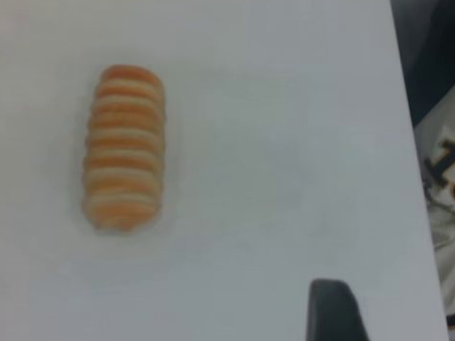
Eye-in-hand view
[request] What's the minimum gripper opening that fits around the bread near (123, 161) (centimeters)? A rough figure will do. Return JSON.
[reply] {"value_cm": 6}
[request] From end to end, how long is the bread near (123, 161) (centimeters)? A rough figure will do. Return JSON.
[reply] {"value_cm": 14}
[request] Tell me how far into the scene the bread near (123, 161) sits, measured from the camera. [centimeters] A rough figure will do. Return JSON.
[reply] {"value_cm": 45}
